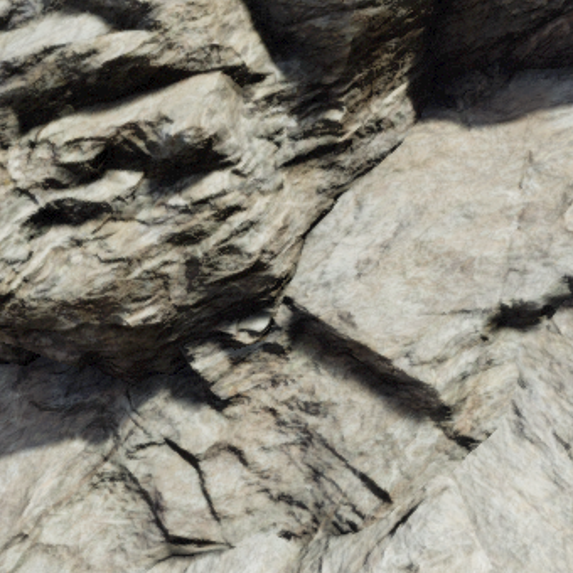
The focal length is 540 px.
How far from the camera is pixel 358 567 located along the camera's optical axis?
4.04 m

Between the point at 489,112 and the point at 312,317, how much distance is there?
99.7 inches

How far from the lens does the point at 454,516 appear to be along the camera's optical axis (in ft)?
12.9

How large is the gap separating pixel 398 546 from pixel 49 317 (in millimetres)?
3052

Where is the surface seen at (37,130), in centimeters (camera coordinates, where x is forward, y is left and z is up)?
(389, 188, 119)

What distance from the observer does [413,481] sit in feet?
13.9

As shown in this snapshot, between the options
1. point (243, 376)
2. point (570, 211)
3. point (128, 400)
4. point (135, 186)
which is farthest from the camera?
point (128, 400)

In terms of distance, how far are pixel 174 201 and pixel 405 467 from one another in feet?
8.77

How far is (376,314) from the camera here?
439 cm

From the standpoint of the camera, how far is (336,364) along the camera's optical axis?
15.2 feet

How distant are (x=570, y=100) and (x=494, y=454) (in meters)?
3.08

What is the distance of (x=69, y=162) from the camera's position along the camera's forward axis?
3.86 metres

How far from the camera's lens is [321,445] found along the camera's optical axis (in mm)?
4593

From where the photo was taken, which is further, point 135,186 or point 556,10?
point 556,10

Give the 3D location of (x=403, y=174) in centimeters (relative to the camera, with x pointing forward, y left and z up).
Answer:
(481, -104, 103)

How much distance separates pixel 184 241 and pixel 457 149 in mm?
2587

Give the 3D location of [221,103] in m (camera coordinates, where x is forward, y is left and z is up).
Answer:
(3.85, 0.48, 1.36)

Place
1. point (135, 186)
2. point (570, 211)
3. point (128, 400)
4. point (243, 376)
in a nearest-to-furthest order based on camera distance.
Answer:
1. point (135, 186)
2. point (570, 211)
3. point (243, 376)
4. point (128, 400)

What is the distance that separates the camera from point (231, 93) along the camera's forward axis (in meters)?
3.96

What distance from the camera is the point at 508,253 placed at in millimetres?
4258

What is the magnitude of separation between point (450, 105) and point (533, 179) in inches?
44.3

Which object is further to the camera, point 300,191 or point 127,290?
point 300,191

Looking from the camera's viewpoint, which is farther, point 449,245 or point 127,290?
point 449,245
